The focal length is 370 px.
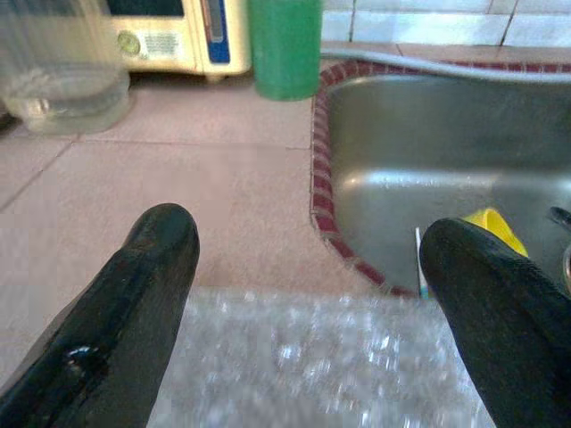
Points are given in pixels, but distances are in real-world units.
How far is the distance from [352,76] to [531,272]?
359 mm

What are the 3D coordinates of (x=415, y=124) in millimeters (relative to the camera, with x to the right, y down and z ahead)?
(151, -107, 427)

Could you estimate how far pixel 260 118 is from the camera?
299mm

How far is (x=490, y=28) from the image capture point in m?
0.435

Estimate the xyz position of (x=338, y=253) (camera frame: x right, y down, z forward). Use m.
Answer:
(0.026, 0.020, 0.183)

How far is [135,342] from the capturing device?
64 millimetres

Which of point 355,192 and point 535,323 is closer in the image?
point 535,323

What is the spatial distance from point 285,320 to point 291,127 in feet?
0.619

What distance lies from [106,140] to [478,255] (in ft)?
0.890

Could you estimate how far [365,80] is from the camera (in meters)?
0.393

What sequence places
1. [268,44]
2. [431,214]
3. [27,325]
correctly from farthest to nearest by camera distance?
[431,214] > [268,44] > [27,325]

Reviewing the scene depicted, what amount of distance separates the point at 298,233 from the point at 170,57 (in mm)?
211

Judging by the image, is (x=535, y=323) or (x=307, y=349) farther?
(x=307, y=349)

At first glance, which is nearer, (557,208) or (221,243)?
(221,243)

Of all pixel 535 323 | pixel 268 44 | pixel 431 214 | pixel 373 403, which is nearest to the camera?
pixel 535 323

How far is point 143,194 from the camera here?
0.221m

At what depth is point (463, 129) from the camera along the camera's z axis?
1.403 feet

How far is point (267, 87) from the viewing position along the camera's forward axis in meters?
0.318

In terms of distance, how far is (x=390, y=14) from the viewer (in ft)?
1.415

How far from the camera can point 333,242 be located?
0.189 meters

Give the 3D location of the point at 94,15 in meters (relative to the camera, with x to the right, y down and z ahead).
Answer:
(-0.146, -0.149, 0.268)

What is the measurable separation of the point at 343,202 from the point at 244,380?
1.076ft
